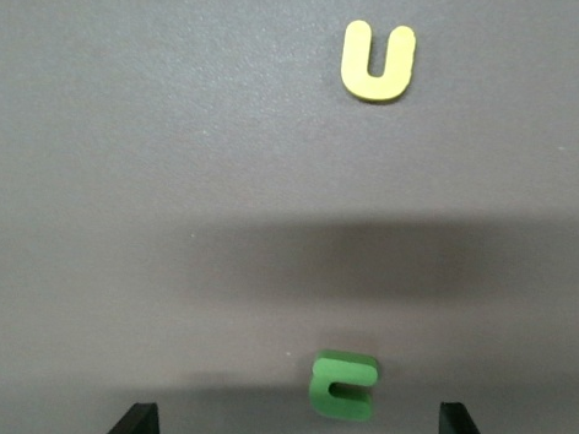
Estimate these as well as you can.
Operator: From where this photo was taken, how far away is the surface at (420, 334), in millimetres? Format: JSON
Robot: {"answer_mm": 174}
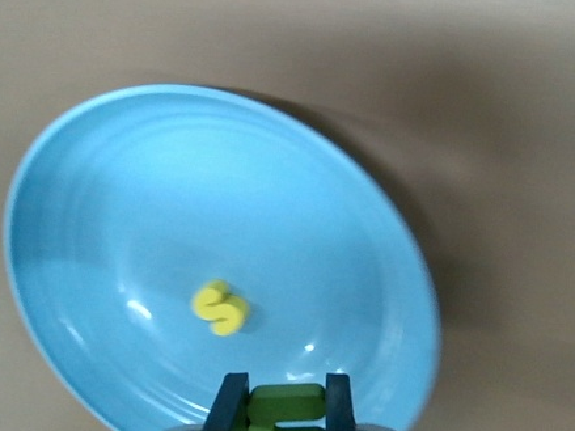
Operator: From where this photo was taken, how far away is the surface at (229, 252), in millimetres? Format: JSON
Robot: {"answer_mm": 228}
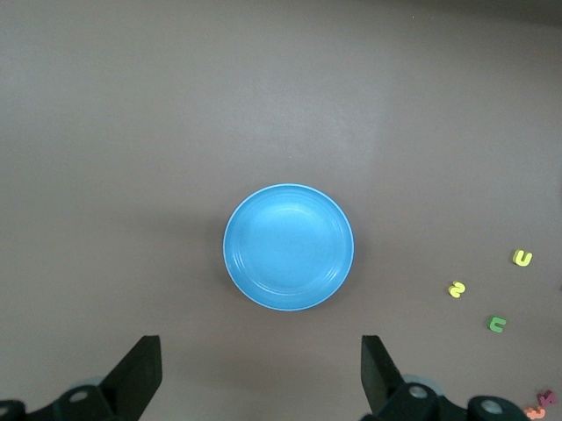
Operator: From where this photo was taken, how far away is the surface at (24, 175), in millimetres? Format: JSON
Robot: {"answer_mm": 522}
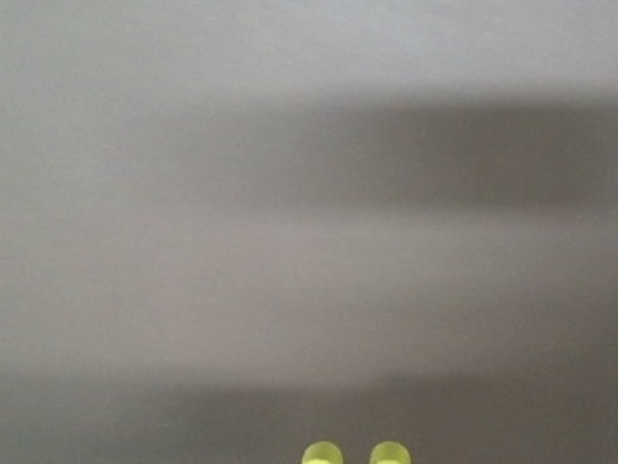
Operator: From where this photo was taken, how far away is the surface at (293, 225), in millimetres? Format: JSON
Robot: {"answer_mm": 205}
